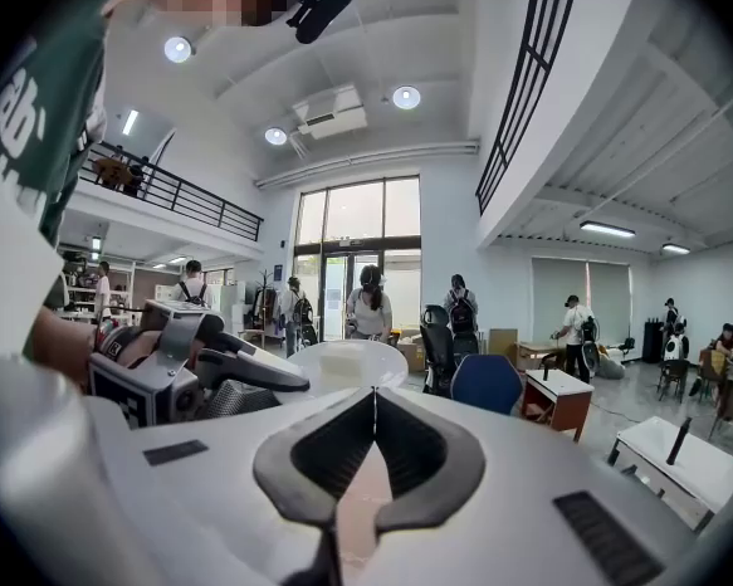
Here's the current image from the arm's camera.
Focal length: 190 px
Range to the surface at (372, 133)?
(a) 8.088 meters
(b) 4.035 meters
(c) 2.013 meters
b
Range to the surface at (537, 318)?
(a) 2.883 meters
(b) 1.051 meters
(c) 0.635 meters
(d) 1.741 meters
a
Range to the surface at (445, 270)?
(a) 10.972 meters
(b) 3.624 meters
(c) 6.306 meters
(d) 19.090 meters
b
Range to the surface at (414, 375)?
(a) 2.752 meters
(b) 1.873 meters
a
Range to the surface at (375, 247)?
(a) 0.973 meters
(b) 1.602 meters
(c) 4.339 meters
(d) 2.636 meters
c
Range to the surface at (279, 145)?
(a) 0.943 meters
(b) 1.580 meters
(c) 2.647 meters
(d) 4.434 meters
d
